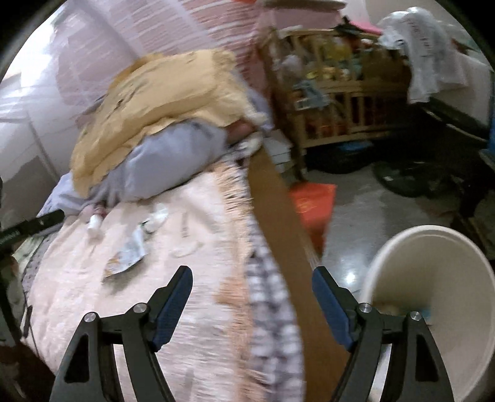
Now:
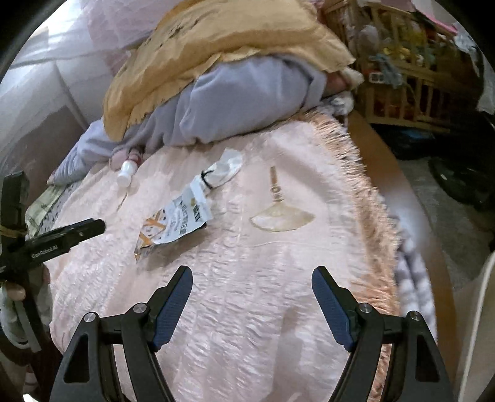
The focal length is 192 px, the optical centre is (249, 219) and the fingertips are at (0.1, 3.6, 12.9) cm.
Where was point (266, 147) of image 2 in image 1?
[182, 198]
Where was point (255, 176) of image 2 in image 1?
[174, 221]
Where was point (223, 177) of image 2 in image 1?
[155, 224]
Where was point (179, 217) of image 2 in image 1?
[128, 255]
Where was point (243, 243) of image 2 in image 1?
[164, 267]
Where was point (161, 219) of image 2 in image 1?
[118, 258]
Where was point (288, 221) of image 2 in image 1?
[189, 249]
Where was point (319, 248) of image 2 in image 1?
[206, 264]
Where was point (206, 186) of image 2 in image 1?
[145, 232]
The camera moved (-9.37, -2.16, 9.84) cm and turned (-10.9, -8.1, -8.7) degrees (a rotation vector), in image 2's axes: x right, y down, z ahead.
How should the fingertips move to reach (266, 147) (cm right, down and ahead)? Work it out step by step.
Match in image 1: (182, 198)
Lens distortion: too large to triangulate
Estimated depth: about 26.4 cm
Right of the camera: about 2.5 cm
Down from the camera: about -10.4 cm
From the fingertips = (right, down, depth) - fingertips = (2.5, -10.4, 26.4) - (0.1, 3.6, 12.9) = (2.4, -14.0, 13.5) cm
If I closed now, would that point be between the fingertips? no
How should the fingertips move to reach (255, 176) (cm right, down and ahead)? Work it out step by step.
Match in image 1: (174, 221)
Lens distortion: too large to triangulate
Estimated depth: about 25.6 cm
Right of the camera: about 0.8 cm
Down from the camera: about -5.9 cm
From the fingertips = (right, down, depth) - fingertips = (0.8, -5.9, 25.6) - (0.1, 3.6, 12.9) = (0.7, -9.5, 12.7) cm
If I closed now, would that point be between the fingertips? no
